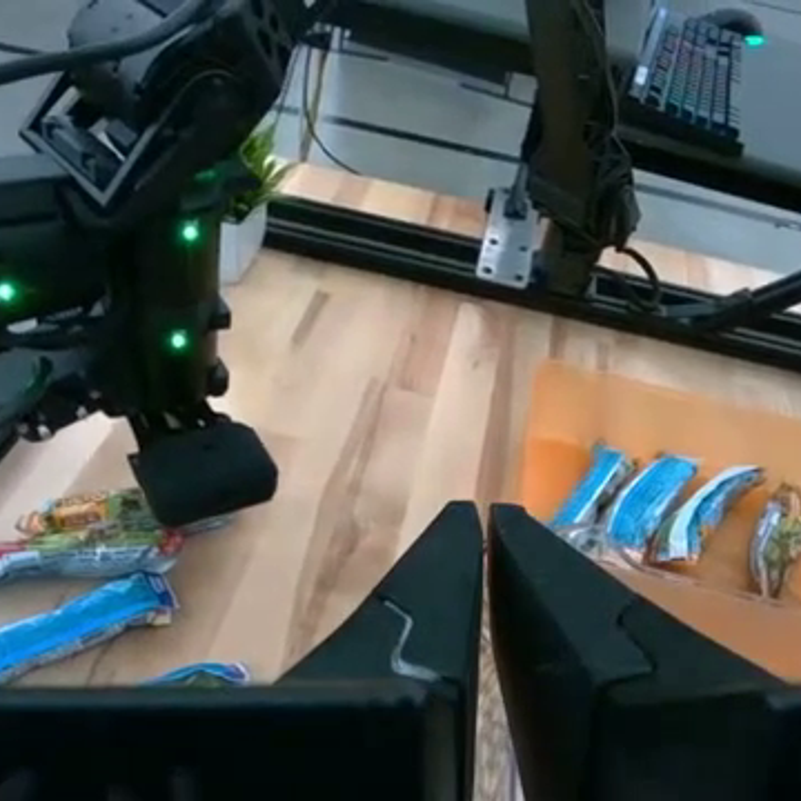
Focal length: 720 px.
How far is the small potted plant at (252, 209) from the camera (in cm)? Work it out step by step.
True span ≈ 13.3 cm
Edge pixels: (236, 280), (272, 128)
Span in the image = sqrt((272 - 236)^2 + (280 - 128)^2) = 156 px
Distance = focal length * true span / span in the image = 720 * 13.3 / 156 = 61.4 cm
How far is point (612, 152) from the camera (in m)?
0.585
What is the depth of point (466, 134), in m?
2.826
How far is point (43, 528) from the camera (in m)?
0.423
